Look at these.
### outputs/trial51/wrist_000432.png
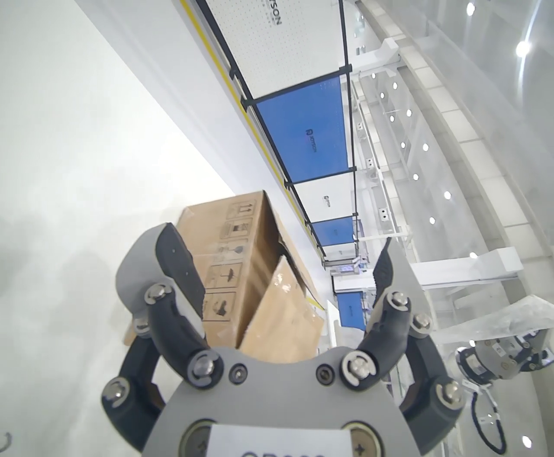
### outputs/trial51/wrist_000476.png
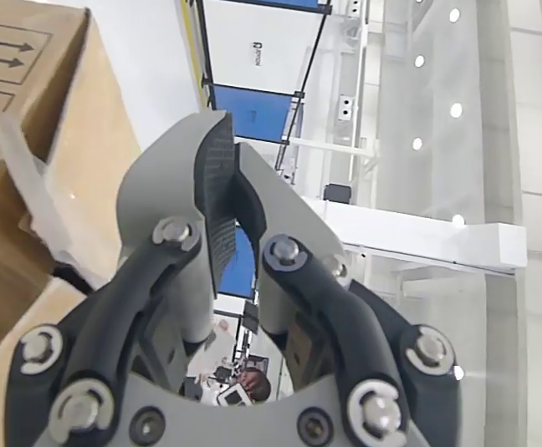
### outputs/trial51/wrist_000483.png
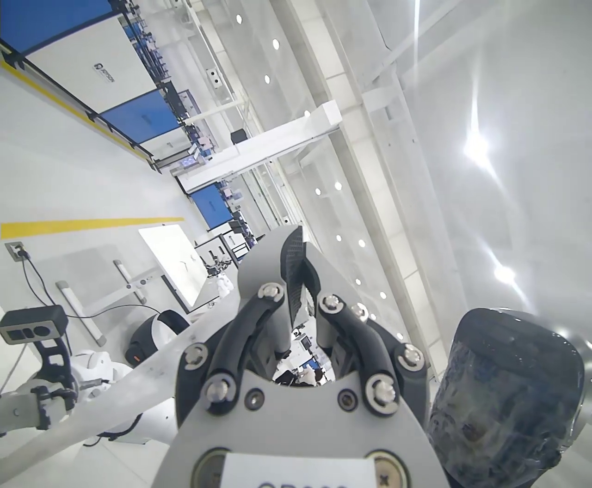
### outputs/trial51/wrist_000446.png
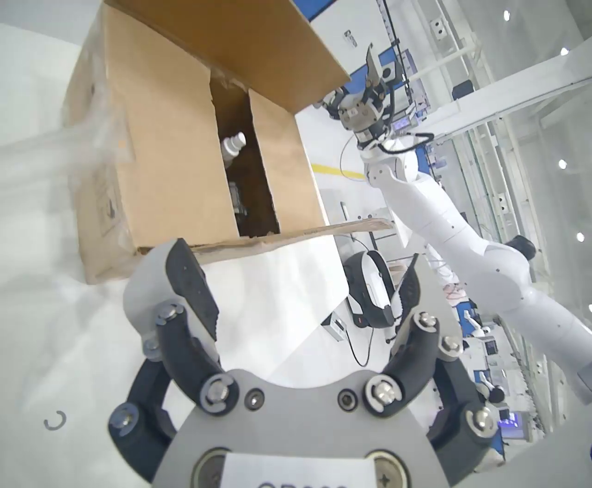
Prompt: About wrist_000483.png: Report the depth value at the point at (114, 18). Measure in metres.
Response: Looks like 1.85 metres.

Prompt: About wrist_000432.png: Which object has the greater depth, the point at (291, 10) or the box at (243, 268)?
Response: The point at (291, 10), I'd say.

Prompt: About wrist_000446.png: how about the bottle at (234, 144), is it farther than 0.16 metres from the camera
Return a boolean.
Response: True

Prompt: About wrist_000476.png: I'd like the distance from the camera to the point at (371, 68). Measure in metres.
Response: That's 10.15 metres.

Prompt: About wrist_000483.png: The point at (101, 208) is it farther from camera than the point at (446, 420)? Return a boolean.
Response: True

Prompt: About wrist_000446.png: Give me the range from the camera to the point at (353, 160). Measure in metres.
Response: The point at (353, 160) sits about 3.58 metres away.

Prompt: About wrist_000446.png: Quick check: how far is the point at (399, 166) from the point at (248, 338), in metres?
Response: Approximately 0.45 metres.

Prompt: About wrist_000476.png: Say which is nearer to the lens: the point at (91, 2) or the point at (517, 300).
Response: It's the point at (91, 2).

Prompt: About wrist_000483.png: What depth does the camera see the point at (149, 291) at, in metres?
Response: That's 2.32 metres.

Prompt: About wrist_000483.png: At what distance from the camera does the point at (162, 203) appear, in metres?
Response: It's roughly 4.39 metres from the lens.

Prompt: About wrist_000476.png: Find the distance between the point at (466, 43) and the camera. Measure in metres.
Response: Somewhere near 9.36 metres.

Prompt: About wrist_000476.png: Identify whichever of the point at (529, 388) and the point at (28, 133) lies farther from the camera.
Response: The farther one is the point at (529, 388).

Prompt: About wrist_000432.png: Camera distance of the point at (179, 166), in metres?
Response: Roughly 0.39 metres.

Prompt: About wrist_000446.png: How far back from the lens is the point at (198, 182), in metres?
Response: The depth is 0.22 metres.

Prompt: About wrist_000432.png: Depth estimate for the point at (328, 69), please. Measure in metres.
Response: It's 1.98 metres away.

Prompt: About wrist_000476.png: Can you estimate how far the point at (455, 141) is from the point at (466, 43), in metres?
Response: Just about 2.46 metres.

